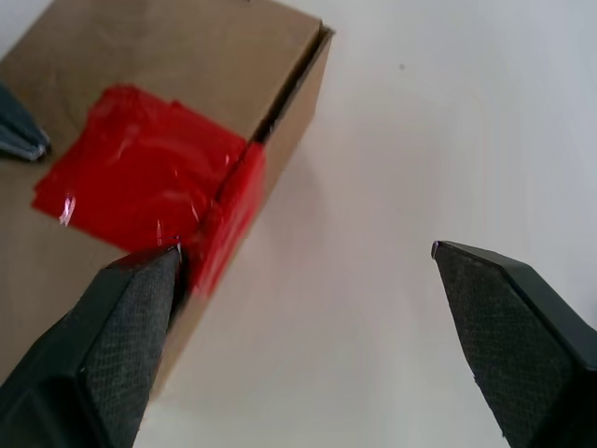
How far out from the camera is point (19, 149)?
0.347 feet

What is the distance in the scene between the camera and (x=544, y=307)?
0.064m

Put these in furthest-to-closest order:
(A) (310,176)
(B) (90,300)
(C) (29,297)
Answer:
(A) (310,176), (C) (29,297), (B) (90,300)

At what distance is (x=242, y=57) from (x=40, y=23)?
69 millimetres

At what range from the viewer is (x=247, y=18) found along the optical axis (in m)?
0.130

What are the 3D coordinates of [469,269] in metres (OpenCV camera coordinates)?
(0.041, 0.010, 0.085)

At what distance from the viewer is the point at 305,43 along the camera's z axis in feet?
0.419

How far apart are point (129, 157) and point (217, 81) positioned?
3.9cm

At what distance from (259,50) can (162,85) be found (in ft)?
0.115

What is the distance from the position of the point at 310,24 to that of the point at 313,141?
6.5 cm

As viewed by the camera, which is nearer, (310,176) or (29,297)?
(29,297)

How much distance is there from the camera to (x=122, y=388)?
6.5cm

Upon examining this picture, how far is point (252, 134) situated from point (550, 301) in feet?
0.297

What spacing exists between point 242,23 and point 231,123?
0.130ft

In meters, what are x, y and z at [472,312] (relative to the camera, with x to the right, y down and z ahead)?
(0.041, 0.020, 0.083)

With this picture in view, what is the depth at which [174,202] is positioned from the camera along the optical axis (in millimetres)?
108

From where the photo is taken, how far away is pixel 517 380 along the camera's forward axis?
0.067 meters

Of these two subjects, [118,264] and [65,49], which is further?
[65,49]

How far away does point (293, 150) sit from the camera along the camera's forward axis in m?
0.182

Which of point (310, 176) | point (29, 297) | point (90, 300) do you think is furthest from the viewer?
point (310, 176)

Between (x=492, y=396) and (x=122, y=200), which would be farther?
(x=122, y=200)

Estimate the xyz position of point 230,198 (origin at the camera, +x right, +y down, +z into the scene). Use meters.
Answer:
(-0.018, -0.008, 0.110)

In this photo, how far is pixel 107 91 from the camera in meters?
0.115
